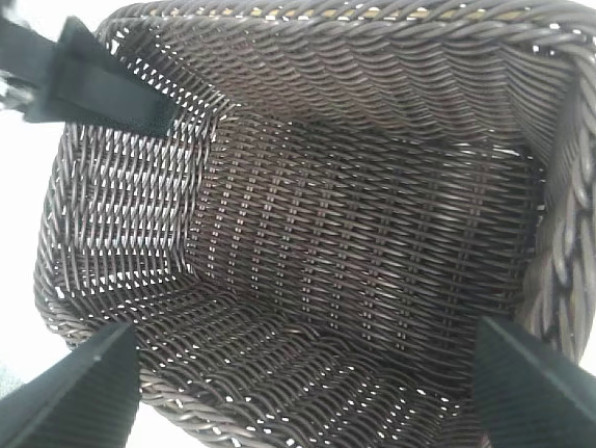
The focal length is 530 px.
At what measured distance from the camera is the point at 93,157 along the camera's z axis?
1.017ft

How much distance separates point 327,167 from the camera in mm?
315

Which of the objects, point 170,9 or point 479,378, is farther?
point 170,9

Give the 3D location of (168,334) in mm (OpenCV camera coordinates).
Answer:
(-69, 59, 287)

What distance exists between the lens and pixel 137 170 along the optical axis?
32.8cm

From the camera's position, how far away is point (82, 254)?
315 millimetres

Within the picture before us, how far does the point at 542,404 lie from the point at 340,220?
216 mm

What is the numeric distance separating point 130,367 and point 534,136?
19.2 centimetres

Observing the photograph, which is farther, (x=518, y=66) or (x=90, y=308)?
(x=90, y=308)

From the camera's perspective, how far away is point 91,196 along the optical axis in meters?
0.315

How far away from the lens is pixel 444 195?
0.276m

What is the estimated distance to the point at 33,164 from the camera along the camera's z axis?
467 millimetres

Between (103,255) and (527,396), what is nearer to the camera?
(527,396)

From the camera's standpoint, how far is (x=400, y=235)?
28.4cm

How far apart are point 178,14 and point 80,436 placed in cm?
21.9

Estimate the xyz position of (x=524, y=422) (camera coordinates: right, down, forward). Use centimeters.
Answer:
(4.1, 3.6, 9.8)

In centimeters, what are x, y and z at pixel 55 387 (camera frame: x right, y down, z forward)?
(-4.1, 2.7, 9.0)

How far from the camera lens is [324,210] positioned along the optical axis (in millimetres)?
310

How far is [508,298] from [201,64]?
198 mm

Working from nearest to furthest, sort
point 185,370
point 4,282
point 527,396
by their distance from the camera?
point 527,396 → point 185,370 → point 4,282

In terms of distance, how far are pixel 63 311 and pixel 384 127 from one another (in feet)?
0.656

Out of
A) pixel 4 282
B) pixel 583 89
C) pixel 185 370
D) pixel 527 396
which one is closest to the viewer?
pixel 527 396

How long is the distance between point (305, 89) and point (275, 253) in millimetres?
100
